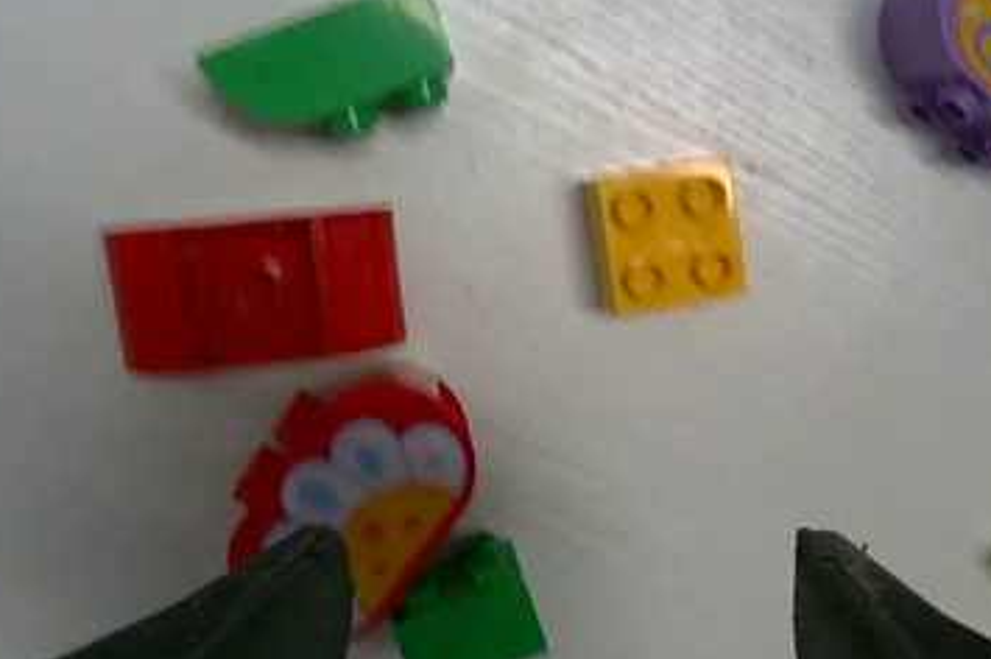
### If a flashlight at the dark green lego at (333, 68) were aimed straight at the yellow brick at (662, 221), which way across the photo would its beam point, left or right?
right

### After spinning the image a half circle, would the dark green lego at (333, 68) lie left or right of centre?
right

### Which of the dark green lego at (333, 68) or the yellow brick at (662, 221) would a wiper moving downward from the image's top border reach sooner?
the dark green lego

